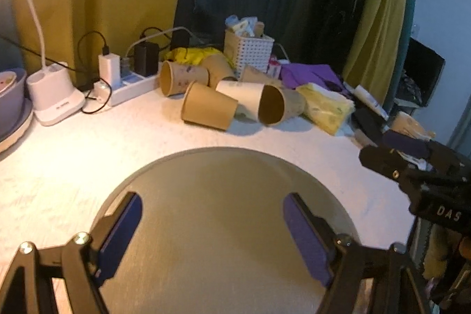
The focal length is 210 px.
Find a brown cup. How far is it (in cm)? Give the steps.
Location: (176, 76)
Opposite edges: (181, 93), (186, 64)
Apparent size = √((186 − 181)² + (93 − 64)²) = 29 px
Actual size ≈ 5.6 cm
Depth = focal length × actual size / apparent size = 210 × 5.6 / 29 = 40.6 cm
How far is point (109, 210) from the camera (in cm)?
20.6
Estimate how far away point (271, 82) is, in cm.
41.1
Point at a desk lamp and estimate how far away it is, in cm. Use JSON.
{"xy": [56, 99], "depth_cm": 32.0}
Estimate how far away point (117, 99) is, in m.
0.369
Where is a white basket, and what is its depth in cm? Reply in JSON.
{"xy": [244, 51], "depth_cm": 46.8}
